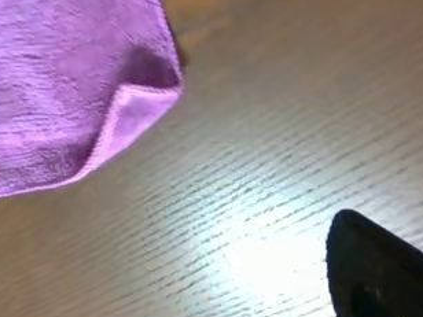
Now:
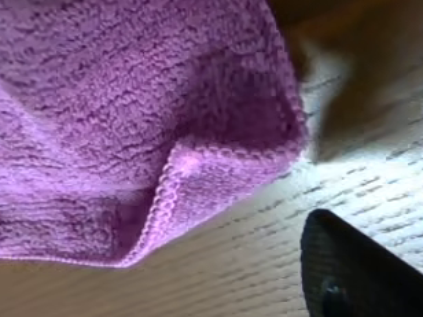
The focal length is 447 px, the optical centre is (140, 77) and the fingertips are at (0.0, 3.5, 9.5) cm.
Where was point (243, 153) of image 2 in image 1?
[152, 90]
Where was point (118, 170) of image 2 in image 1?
[84, 116]
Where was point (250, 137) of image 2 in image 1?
[157, 83]
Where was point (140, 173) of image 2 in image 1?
[96, 119]
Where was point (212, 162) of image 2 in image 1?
[137, 95]
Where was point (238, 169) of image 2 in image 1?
[150, 100]
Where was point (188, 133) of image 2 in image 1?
[126, 81]
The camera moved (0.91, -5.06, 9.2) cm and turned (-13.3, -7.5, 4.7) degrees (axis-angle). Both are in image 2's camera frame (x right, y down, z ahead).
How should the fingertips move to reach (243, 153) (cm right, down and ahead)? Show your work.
Match in image 1: (152, 90)
Lens distortion: small
Corrected for the turn = (152, 90) rotated by (13.3, 7.5, -4.7) degrees = (209, -19)
Disparity in y = -19 - 153 = -172 px
Pixels from centre = -19 - 77 = -96 px
Depth = (focal length * move down - pixels from centre * move ahead) / disparity = (447 * (-5.06) - (-96) * 9.2) / (-172) = (-2261.82 - (-883.2)) / (-172) = -1378.62 / (-172) = 8.0 cm
Right of the camera = (x - centre x) * depth / focal length = (243 - 140) * 8.0 / 447 = 1.8 cm
Down from the camera = (y - centre y) * depth / focal length = (153 - 77) * 8.0 / 447 = 1.4 cm
Offset = (right, down, depth) - fingertips = (1.8, 1.4, 8.0) - (0.0, 3.5, 9.5) = (1.8, -2.1, -1.5) cm
Between the fingers? no
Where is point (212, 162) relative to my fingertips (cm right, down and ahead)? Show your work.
Match in image 1: (137, 95)
Lens distortion: small
Corrected for the turn = (137, 95) rotated by (13.3, 7.5, -4.7) degrees = (194, -12)
Disparity in y = -12 - 162 = -174 px
Pixels from centre = -12 - 77 = -89 px
Depth = (focal length * move down - pixels from centre * move ahead) / disparity = (447 * (-5.06) - (-89) * 9.2) / (-174) = (-2261.82 - (-818.8)) / (-174) = -1443.02 / (-174) = 8.3 cm
Right of the camera = (x - centre x) * depth / focal length = (212 - 140) * 8.3 / 447 = 1.3 cm
Down from the camera = (y - centre y) * depth / focal length = (162 - 77) * 8.3 / 447 = 1.6 cm
Offset = (right, down, depth) - fingertips = (1.3, 1.6, 8.3) - (0.0, 3.5, 9.5) = (1.3, -1.9, -1.2) cm
Between the fingers? no
